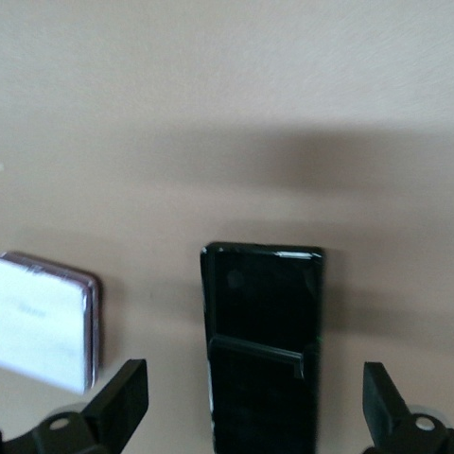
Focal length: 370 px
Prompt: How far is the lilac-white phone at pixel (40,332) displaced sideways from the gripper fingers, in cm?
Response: Roughly 14.8cm left for the lilac-white phone at pixel (40,332).

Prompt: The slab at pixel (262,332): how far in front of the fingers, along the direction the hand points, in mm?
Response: Close to 50mm.

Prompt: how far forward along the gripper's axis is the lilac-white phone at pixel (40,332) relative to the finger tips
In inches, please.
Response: Looks like 2.9in.

